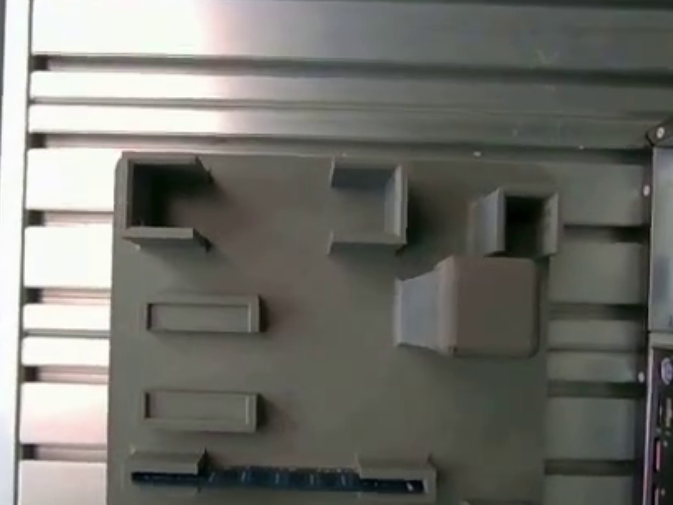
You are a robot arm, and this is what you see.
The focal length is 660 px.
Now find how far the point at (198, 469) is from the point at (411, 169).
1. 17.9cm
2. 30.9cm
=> 1.
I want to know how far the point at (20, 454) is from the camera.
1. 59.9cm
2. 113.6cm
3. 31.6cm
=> 3.
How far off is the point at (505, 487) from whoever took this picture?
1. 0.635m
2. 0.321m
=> 2.
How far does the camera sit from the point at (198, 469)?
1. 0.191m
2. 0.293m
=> 2.
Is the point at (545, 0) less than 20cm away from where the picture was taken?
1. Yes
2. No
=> 2.
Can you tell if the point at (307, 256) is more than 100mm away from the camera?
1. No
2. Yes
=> 2.
